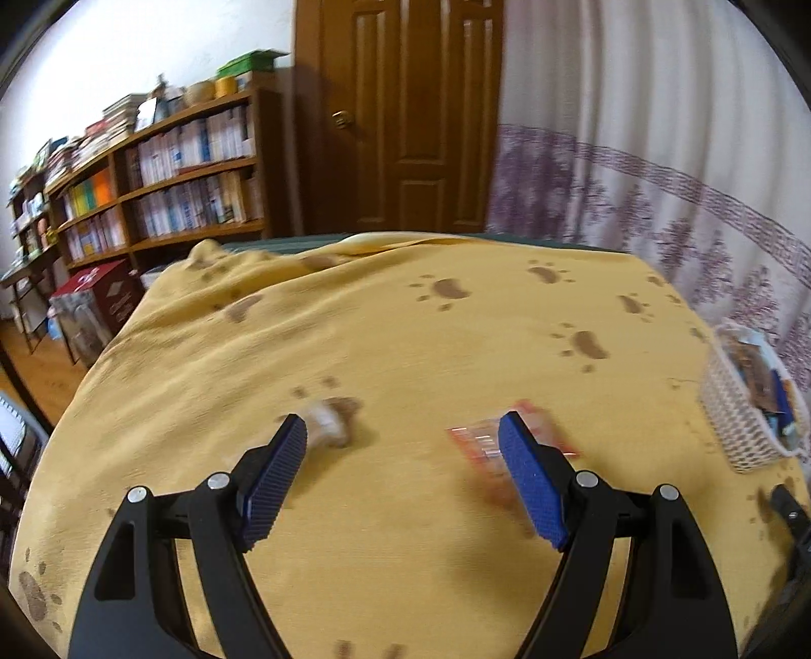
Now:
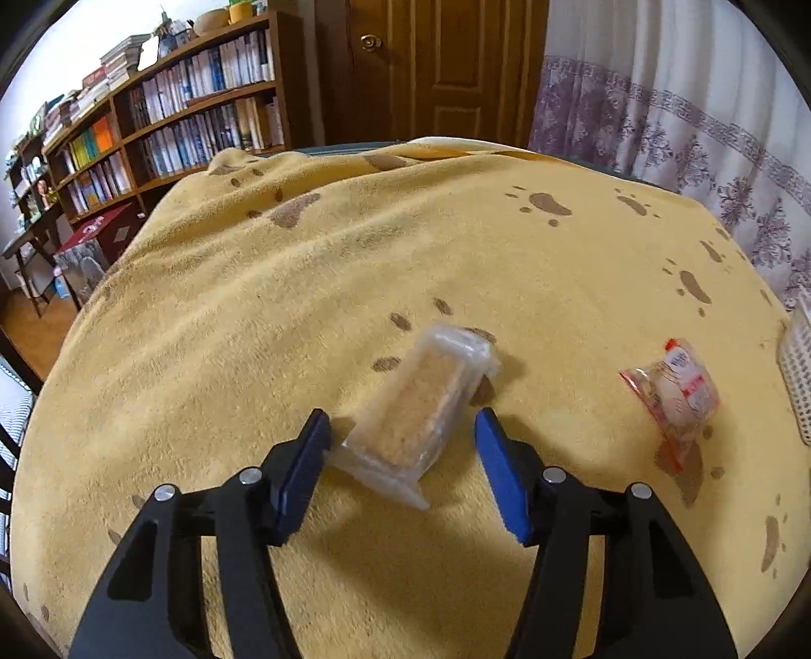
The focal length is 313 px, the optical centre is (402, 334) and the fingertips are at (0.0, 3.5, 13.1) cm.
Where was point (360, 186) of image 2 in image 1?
[292, 288]
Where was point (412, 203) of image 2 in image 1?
[328, 300]
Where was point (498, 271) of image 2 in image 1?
[382, 353]
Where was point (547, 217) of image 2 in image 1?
[443, 302]
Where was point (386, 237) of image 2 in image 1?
[303, 330]
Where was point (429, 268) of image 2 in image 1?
[328, 353]
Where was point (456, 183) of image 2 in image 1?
[371, 278]
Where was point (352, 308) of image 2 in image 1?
[271, 382]
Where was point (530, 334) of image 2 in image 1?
[392, 399]
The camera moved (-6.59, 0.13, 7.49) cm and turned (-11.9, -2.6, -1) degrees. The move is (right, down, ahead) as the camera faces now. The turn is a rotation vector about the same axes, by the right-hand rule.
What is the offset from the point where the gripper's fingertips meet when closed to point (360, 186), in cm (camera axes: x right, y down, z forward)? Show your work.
Match in image 1: (292, 288)
Lens distortion: too large to triangulate
Depth ~ 22.0 cm
Right of the camera ~ -3.3 cm
Down from the camera ~ -11.4 cm
Offset = (right, down, depth) - fingertips = (-3.3, -11.4, 22.0) - (0.0, 3.5, 13.1) = (-3.3, -14.9, 8.9) cm
Between the fingers? no
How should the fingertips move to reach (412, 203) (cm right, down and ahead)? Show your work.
Match in image 1: (328, 300)
Lens distortion: small
With the camera's turn undone = (328, 300) rotated by (11.9, 2.6, 1) degrees = (341, 231)
Disparity in x = 341 - 412 = -71 px
Pixels from centre = 341 - 402 = -61 px
Depth = (focal length * move right - pixels from centre * move ahead) / disparity = (313 * (-6.59) - (-61) * 7.49) / (-71) = (-2062.67 - (-456.89)) / (-71) = -1605.78 / (-71) = 22.6 cm
Right of the camera ~ 0.7 cm
Down from the camera ~ -10.0 cm
Offset = (right, down, depth) - fingertips = (0.7, -10.0, 22.6) - (0.0, 3.5, 13.1) = (0.7, -13.5, 9.5) cm
Between the fingers? no
